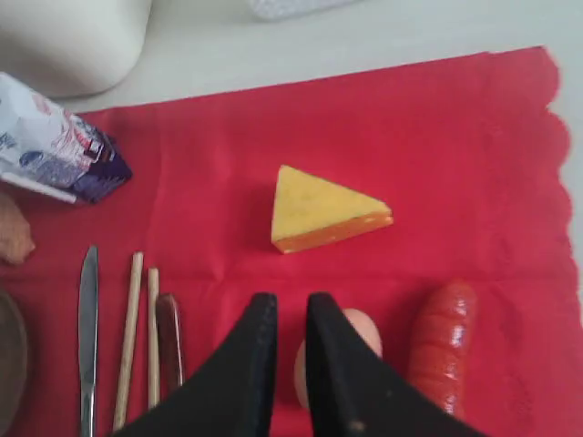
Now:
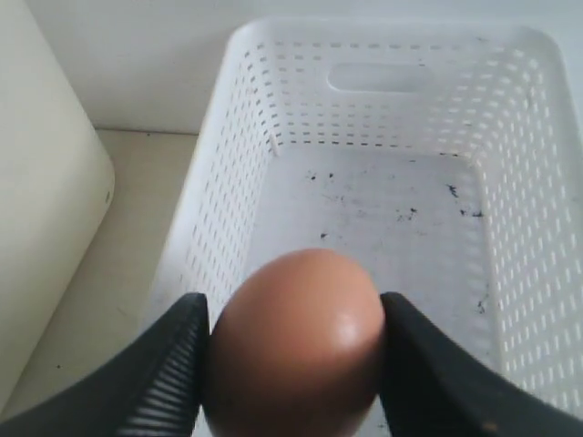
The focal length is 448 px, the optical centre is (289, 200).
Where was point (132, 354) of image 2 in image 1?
on the gripper
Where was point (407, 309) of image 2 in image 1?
on the gripper
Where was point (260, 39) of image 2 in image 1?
out of view
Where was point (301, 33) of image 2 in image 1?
out of view
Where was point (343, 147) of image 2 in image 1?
out of view
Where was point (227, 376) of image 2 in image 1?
moved
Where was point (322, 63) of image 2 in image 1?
out of view
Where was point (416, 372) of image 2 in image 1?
on the gripper
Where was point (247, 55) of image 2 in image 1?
out of view
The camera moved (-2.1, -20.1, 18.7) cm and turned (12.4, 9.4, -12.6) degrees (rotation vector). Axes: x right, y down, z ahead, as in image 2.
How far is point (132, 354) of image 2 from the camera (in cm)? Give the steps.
In image 1: it moves with the camera, so can't triangulate
Depth by eye ≈ 8.5 cm
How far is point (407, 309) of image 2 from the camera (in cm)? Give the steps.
In image 1: it moves with the camera, so can't triangulate
Depth by eye ≈ 10.6 cm
